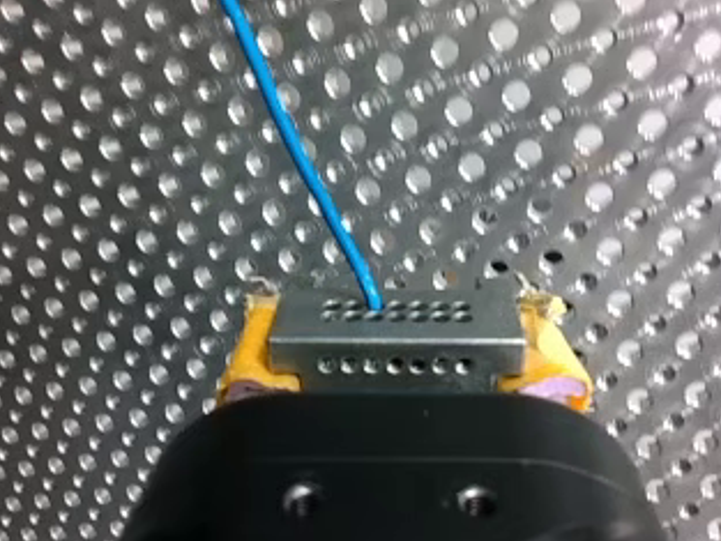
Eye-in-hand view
Work out how far the spot at pixel x=574, y=254 is from the camera's viewpoint.

roughly 241 millimetres

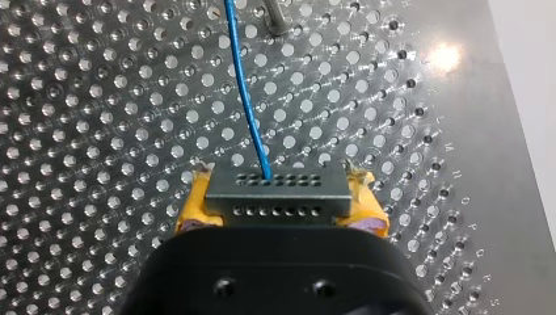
Work out how far the spot at pixel x=373, y=85 is from the camera's viewpoint.

roughly 271 millimetres

